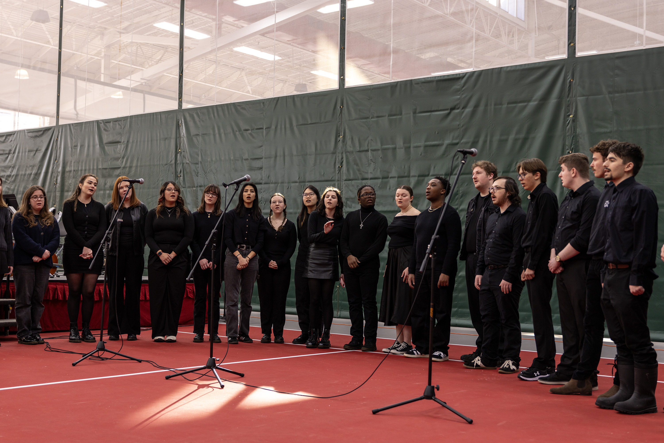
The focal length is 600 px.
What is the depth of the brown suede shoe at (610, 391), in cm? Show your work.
Opposite edges: (599, 398), (617, 384)
Actual span parallel to the image plane ≈ 12.7 cm
Apparent span = √((617 - 599)² + (398 - 384)²) = 23 px
Depth = focal length × actual span / apparent span = 600 × 12.7 / 23 = 331.3 cm
